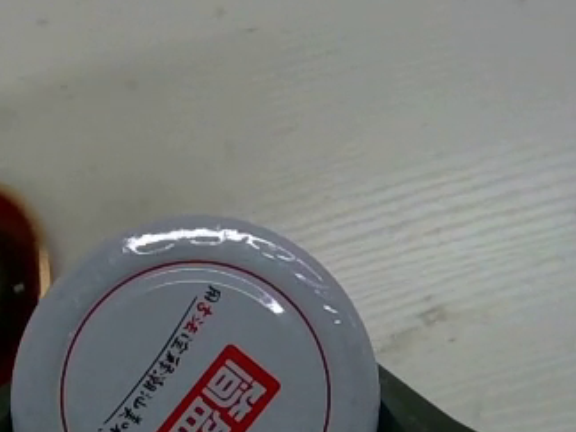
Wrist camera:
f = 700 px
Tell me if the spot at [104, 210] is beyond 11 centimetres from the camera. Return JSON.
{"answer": true}
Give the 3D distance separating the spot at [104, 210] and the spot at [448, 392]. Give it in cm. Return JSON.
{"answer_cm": 13.8}
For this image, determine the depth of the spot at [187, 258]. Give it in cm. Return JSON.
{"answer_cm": 11.2}
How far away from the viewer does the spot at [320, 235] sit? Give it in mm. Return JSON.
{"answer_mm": 249}
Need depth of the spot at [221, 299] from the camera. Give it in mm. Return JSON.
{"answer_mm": 110}
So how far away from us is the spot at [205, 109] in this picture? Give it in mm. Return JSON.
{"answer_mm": 266}
